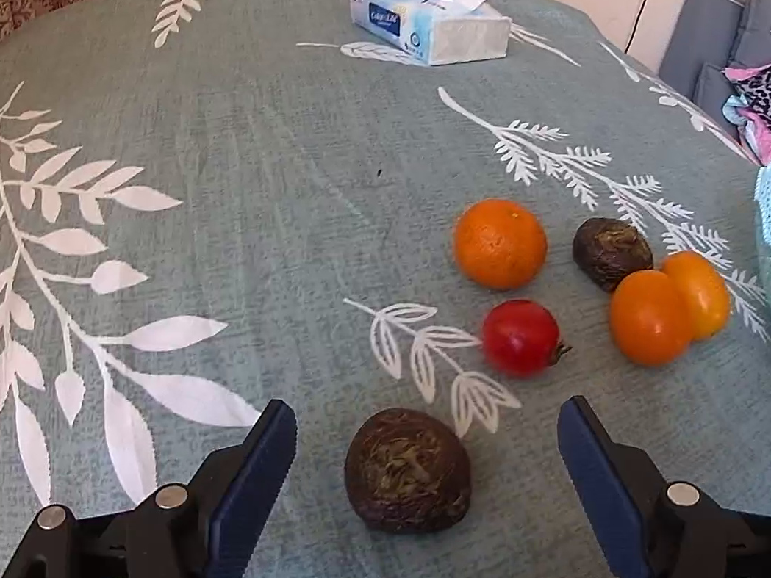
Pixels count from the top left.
<question>Would you mind estimating how wide the red tomato is, in cm? Digits only.</question>
<answer>2.9</answer>
<question>Can you tell how far the red tomato is from the camera, in cm? Digits only.</question>
<answer>15.7</answer>
<question>How distant is the red tomato located at [519, 333] from the tissue pack located at [413, 15], in cm? Digits only.</question>
<answer>27.5</answer>
<question>Could you figure out which of the tissue pack and the dark brown fruit located at [409, 473] is farther away?</question>
<answer>tissue pack</answer>
